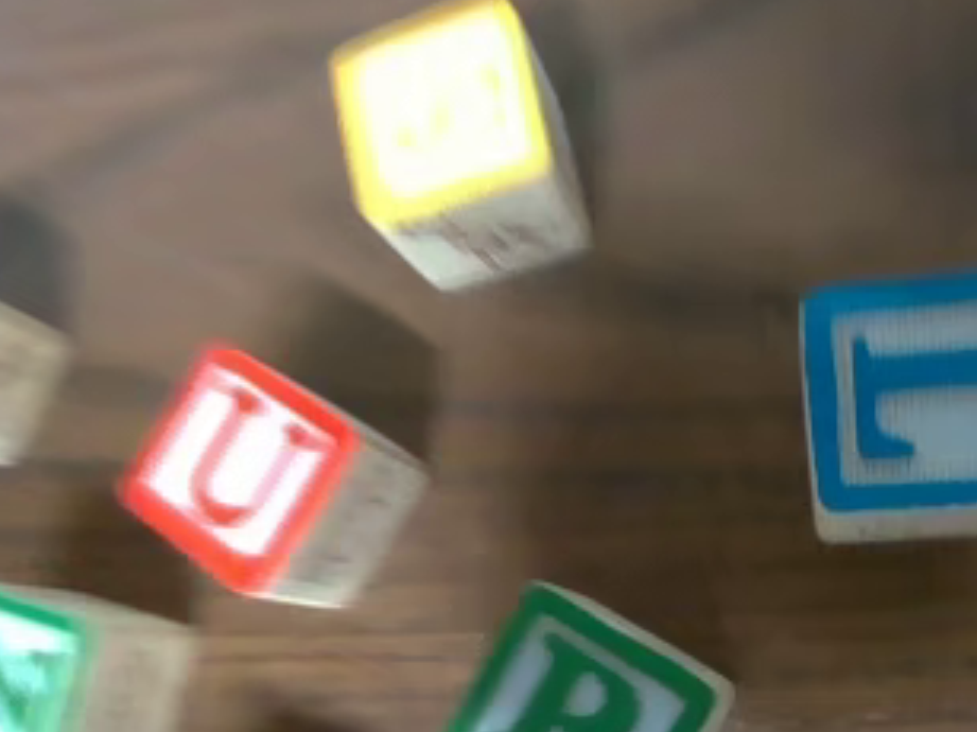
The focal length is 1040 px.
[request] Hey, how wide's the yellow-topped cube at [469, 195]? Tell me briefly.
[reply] 0.033 meters wide.
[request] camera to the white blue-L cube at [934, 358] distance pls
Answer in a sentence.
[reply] It's about 0.131 meters away.
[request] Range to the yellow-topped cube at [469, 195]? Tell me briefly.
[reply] Roughly 0.156 meters.
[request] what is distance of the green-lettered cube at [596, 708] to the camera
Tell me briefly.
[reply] Roughly 0.137 meters.
